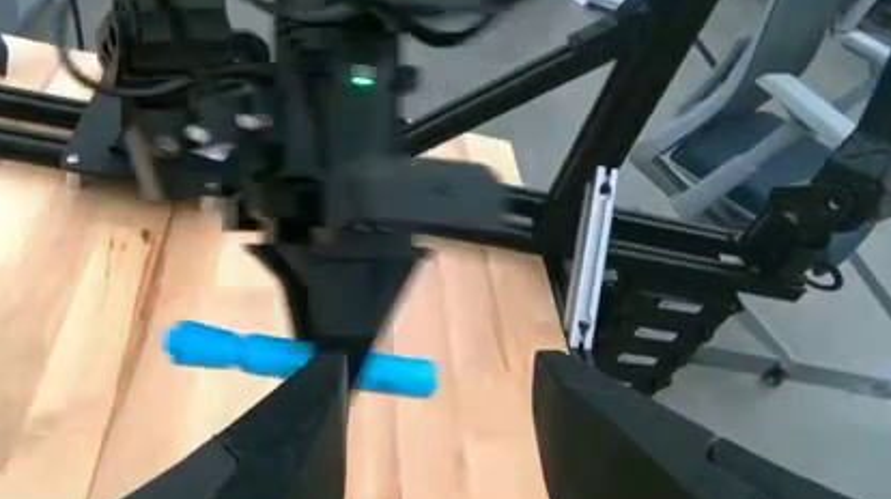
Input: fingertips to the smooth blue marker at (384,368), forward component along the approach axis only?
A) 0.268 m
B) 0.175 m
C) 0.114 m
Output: B
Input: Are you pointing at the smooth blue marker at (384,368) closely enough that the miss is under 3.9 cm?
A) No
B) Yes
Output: A
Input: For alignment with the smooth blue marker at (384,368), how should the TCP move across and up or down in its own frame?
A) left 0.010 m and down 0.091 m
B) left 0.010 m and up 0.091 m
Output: A
